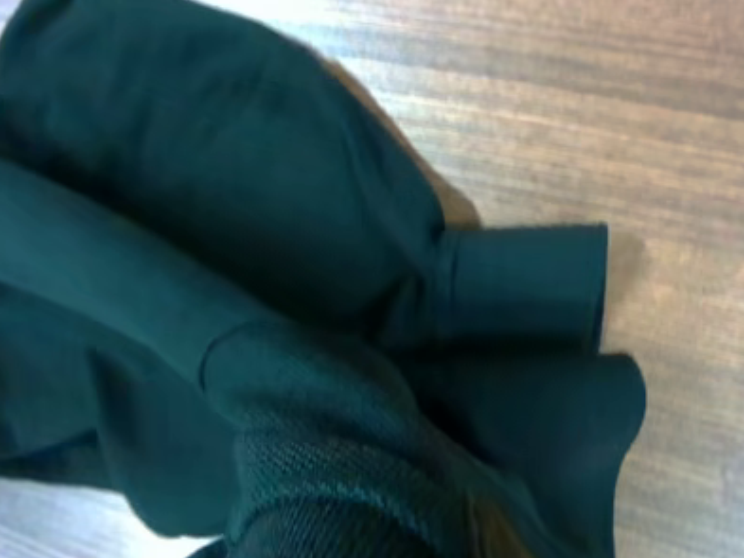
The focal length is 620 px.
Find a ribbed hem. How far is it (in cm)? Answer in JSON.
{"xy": [521, 273], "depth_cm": 25.0}
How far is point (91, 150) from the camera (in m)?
0.301
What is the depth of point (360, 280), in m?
0.274
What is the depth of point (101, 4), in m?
0.295
